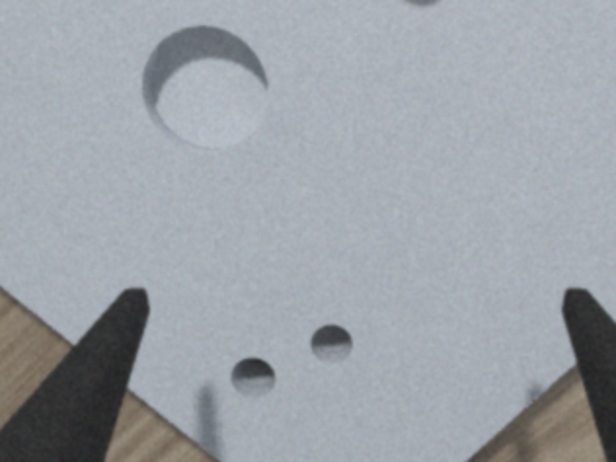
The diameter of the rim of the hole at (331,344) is 1 centimetre.
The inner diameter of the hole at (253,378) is 1 centimetre.
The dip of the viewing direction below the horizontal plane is 74°.
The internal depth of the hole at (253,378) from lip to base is 2 centimetres.
